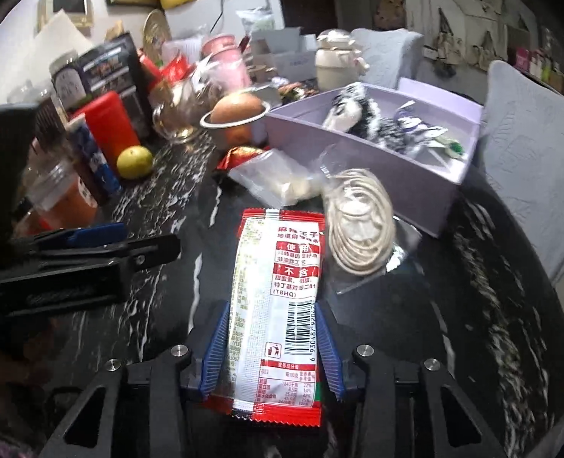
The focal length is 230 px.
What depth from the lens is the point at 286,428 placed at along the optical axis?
9.8 cm

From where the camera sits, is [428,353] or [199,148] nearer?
[428,353]

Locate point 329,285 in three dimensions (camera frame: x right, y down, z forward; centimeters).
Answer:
(3.4, 4.0, 16.1)

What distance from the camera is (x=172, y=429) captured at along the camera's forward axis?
37 mm

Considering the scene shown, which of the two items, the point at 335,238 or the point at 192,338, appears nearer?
the point at 192,338

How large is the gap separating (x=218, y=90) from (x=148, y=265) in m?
0.437

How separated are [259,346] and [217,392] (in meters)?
0.032

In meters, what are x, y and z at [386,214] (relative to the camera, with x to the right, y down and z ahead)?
(0.079, -0.012, 0.164)

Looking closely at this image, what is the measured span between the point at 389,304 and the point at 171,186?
0.930ft

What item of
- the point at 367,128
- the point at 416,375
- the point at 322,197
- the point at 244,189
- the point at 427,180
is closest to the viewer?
the point at 416,375

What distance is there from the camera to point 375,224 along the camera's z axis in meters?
0.166

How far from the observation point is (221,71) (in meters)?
0.374

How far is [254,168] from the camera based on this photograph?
0.225 metres

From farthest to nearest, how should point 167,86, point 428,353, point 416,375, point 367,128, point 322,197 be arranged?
point 167,86
point 367,128
point 322,197
point 428,353
point 416,375

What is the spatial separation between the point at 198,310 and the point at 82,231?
122 millimetres

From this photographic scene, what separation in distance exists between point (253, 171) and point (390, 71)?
564mm

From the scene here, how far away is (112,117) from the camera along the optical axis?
264 mm

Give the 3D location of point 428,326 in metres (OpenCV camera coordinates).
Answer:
(0.102, 0.065, 0.127)

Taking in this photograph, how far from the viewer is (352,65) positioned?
0.393 metres

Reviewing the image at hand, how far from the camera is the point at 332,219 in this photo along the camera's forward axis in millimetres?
181

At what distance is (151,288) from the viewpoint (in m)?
0.176

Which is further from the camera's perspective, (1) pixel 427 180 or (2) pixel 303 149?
(2) pixel 303 149

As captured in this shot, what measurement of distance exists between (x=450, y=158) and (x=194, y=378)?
36.4 centimetres
